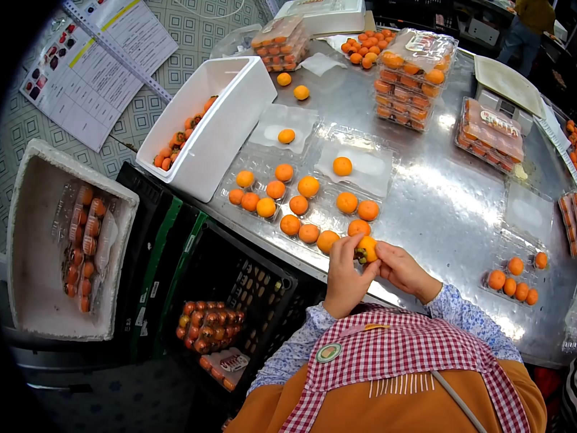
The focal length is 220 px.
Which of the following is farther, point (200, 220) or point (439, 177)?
point (200, 220)

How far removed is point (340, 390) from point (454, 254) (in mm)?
451

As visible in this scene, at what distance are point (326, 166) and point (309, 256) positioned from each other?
0.239 m

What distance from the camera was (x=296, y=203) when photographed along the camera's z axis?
54.4 cm

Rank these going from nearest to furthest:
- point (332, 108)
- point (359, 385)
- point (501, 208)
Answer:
point (359, 385) < point (501, 208) < point (332, 108)

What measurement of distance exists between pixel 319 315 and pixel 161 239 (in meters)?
0.454

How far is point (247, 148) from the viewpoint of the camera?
27.30 inches

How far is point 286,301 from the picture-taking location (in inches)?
18.11

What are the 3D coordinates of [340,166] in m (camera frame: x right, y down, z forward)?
(0.129, -0.126, 0.541)

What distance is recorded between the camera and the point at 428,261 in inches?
17.69

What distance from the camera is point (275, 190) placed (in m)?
0.581

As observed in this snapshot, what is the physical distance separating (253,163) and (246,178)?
0.255ft

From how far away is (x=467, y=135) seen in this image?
421 mm

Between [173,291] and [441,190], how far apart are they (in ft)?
2.800

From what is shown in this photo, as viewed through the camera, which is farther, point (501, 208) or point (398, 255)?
point (501, 208)

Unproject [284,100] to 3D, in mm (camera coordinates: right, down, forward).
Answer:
(-25, -421, 730)

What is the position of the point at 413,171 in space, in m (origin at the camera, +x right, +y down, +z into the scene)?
(0.335, -0.125, 0.519)

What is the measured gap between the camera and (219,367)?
54.8cm

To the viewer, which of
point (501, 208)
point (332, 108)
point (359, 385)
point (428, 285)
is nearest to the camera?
point (359, 385)

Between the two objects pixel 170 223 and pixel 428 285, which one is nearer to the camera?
pixel 428 285

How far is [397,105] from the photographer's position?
0.494m

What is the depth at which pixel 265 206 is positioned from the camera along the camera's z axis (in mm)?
575

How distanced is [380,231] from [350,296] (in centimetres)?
22.7
